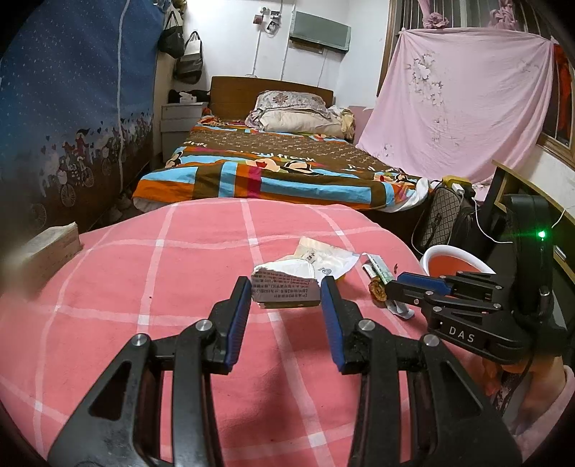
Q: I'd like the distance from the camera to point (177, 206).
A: Along the camera's viewing axis, point (177, 206) is 11.7 in out.
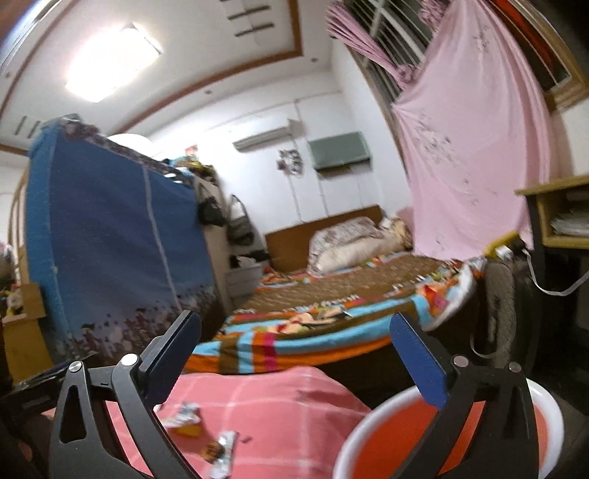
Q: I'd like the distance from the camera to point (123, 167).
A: Along the camera's viewing axis, point (123, 167) is 41.4 in out.
